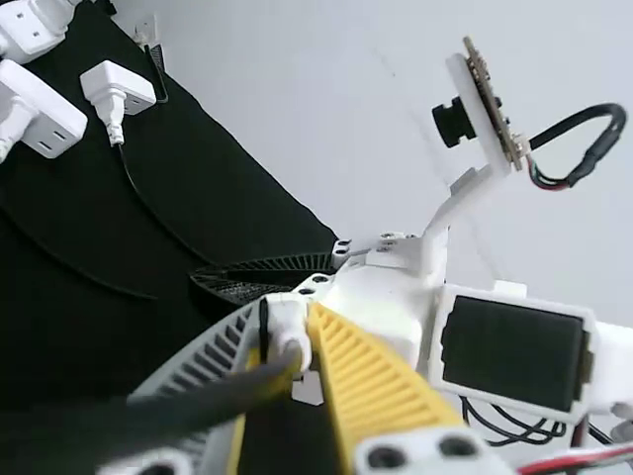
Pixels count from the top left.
**Question:** Find the depth of pixel [101, 250]. Use cm. Format: JSON
**Answer:** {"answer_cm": 28.9}

**Question:** I need the actual distance from pixel [221, 349] to pixel [333, 196], not the on-screen one. Use cm. Format: JSON
**Answer:** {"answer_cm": 65.6}

**Question:** camera to pixel [391, 366] distance pls
Use cm. Format: JSON
**Answer:** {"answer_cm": 10.5}

**Question:** For the log: distance between pixel [628, 71] and pixel [494, 217] in cm? Format: JSON
**Answer:** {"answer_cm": 25.8}

